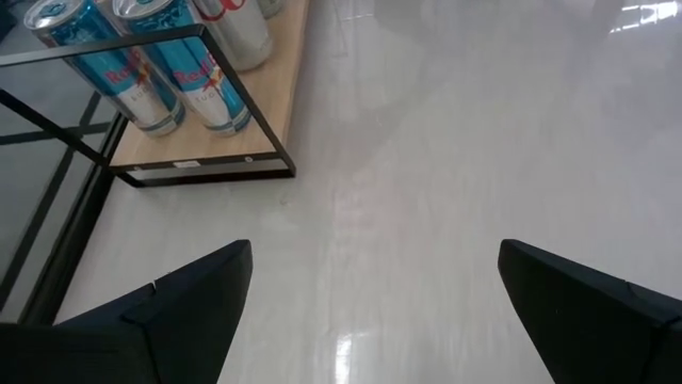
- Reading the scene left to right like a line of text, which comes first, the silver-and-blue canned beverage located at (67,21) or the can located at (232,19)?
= the silver-and-blue canned beverage
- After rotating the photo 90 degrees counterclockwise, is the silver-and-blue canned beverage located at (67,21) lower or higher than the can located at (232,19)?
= lower
